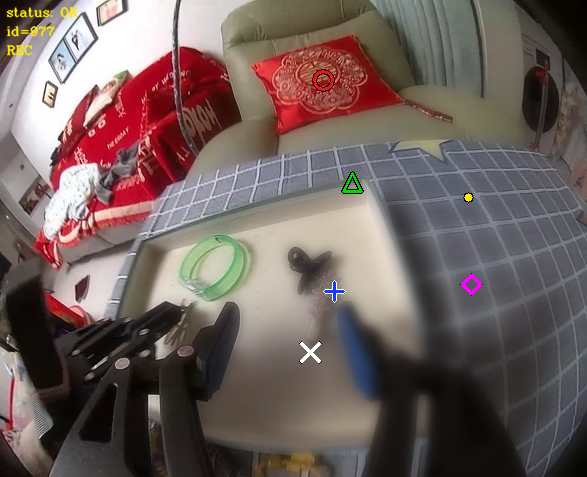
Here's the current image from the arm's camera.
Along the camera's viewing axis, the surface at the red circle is 54.9 cm out.
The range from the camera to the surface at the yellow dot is 18.5 cm.
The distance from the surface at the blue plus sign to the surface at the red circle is 67.5 cm.
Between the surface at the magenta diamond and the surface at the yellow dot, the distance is 10.9 cm.
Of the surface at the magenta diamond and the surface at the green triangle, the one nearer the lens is the surface at the magenta diamond.
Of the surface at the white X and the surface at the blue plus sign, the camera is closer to the surface at the white X.
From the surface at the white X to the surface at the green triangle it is 15.5 cm.
